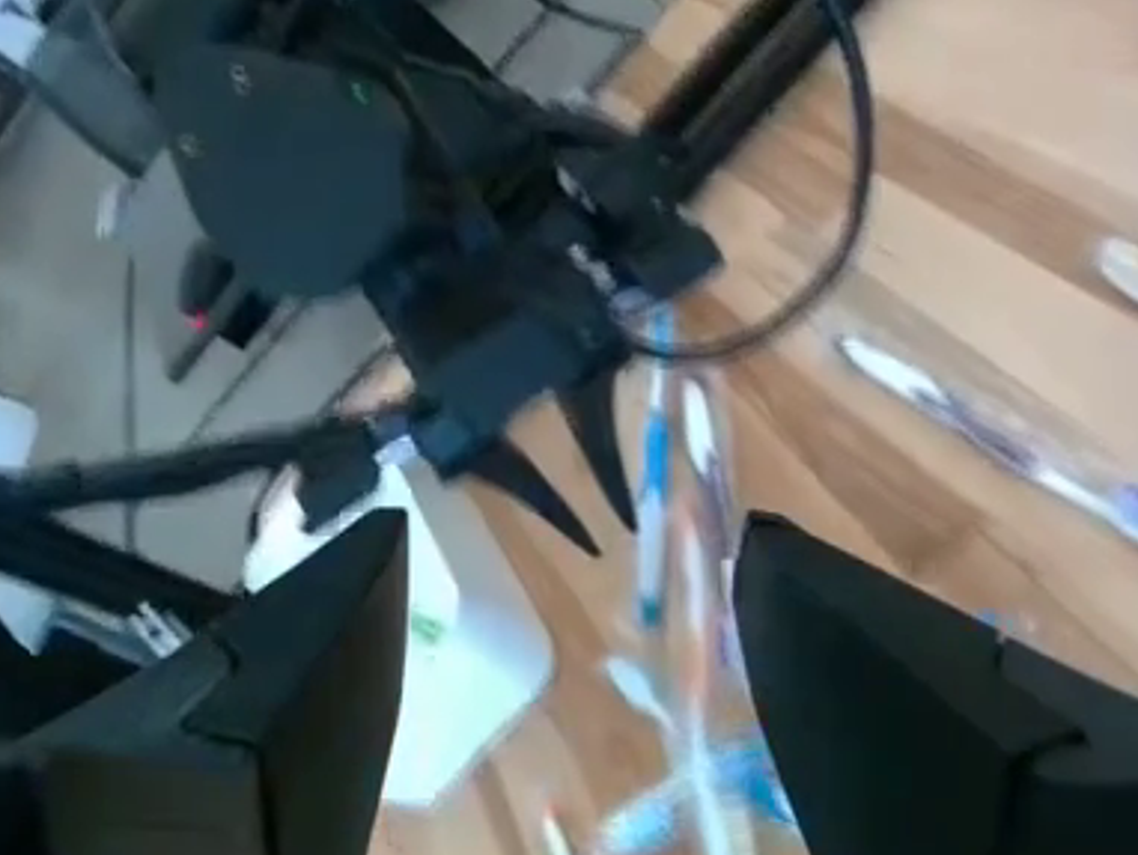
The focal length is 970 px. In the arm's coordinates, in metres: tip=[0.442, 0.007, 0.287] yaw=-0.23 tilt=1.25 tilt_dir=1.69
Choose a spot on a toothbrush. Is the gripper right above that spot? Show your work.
Toothbrush: at (1133, 510)
Going straight down, the gripper lands: below the image
Offset right in the image ≈ 0.023 m
Offset up in the image ≈ 0.139 m
Image right, in the arm's axes = (cos(yaw), sin(yaw)) = (cos(-0.23), sin(-0.23)) = (0.974, -0.228)
Image up, in the arm's axes = (-sin(yaw), cos(yaw)) = (0.228, 0.974)
Move = offset right · image right + offset up · image up = 0.023 · (0.974, -0.228) + 0.139 · (0.228, 0.974) = (0.054, 0.130) m
New position = tip + move = (0.442, 0.007) + (0.054, 0.130) = (0.496, 0.137) m
Distance to move = √(0.054² + 0.130²) = 0.141 m
Lined up (within 0.02 m)? 0.141 ≥ 0.02, so no
